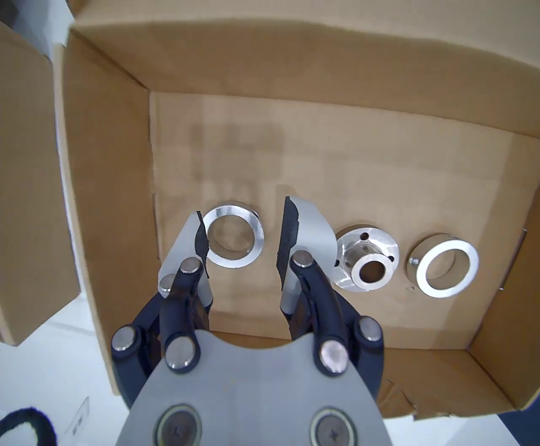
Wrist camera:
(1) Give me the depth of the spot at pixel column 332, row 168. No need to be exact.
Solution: 0.14 m
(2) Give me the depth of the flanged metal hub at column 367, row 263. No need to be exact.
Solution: 0.14 m
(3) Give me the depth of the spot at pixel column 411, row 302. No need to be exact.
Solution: 0.17 m
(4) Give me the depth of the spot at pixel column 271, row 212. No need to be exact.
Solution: 0.16 m
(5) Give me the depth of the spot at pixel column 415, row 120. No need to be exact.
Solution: 0.13 m
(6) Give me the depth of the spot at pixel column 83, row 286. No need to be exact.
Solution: 0.20 m
